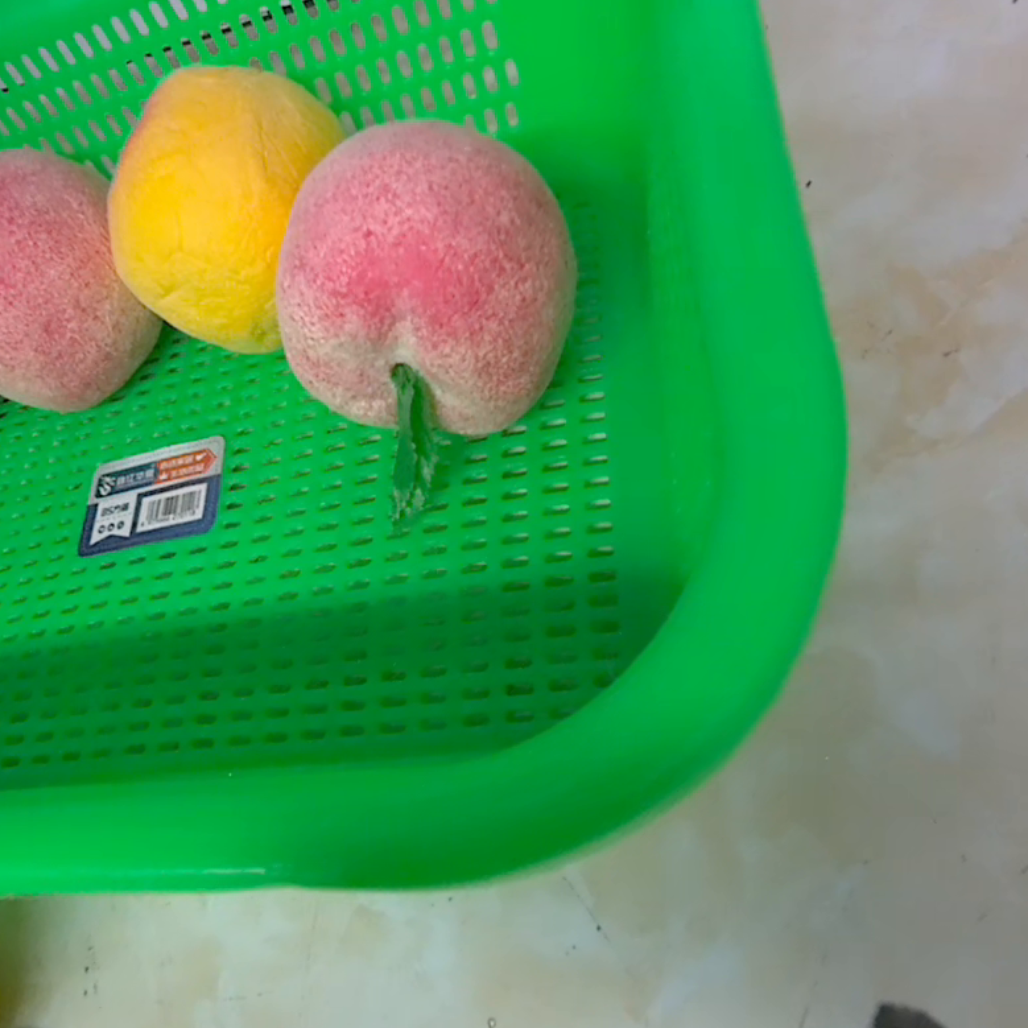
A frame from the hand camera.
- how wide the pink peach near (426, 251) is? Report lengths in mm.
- 75 millimeters
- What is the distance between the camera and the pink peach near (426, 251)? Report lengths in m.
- 0.214 meters
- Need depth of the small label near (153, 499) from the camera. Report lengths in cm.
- 30.4 centimeters
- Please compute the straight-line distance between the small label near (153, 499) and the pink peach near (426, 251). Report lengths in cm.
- 14.1 centimeters
